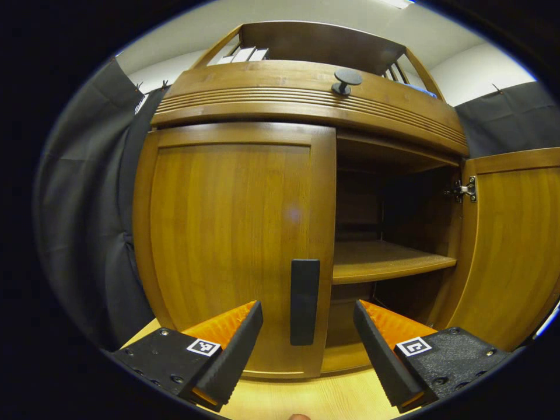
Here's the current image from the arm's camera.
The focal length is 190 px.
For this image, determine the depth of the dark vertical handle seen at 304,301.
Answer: 18.8 cm.
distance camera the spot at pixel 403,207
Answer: About 43.3 cm from the camera.
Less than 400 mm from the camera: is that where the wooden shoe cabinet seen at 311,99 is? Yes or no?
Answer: Yes.
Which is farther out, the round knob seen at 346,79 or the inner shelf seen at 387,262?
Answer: The inner shelf sits farther back.
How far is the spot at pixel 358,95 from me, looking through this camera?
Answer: 21.4 cm from the camera.
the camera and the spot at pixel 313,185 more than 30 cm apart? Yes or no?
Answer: No.
